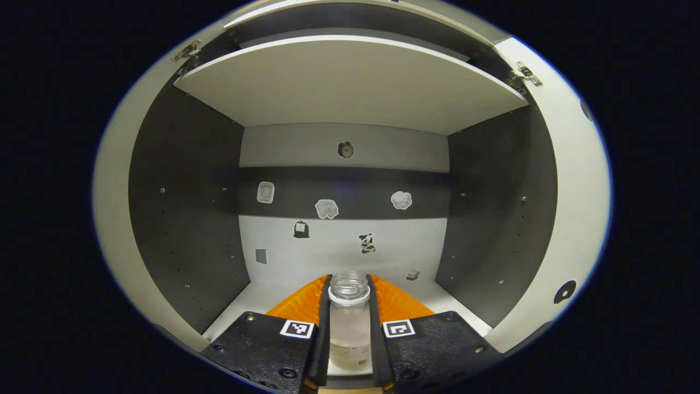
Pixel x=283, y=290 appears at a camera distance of 328 mm.
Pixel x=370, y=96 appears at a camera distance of 218 mm.
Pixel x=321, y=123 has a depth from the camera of 326 mm.
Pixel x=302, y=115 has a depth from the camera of 289 mm.
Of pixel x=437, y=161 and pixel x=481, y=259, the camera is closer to pixel x=481, y=259.
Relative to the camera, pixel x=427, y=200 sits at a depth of 350 mm.
